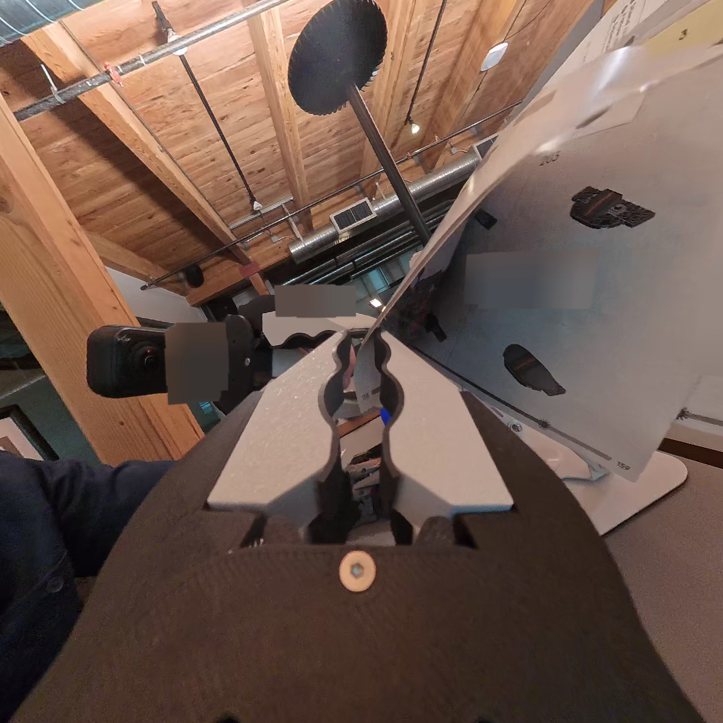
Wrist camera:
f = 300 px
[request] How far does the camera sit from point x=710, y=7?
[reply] 14 cm
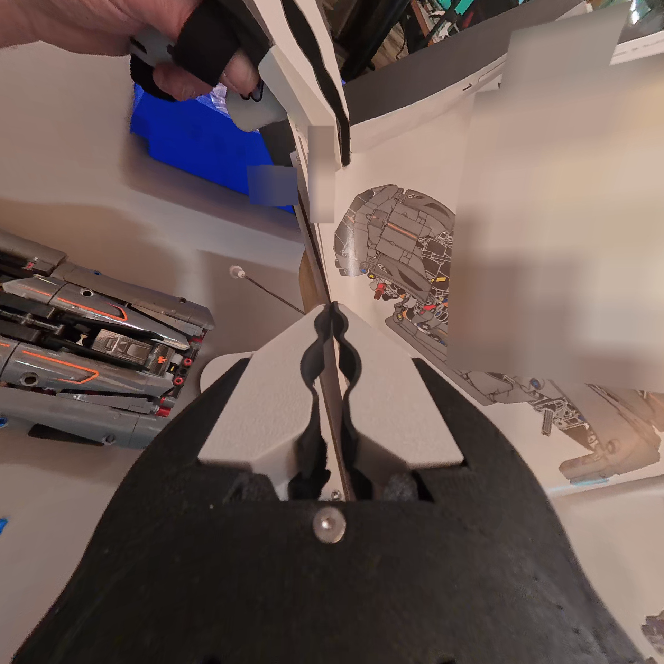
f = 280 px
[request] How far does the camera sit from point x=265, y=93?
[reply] 16 cm
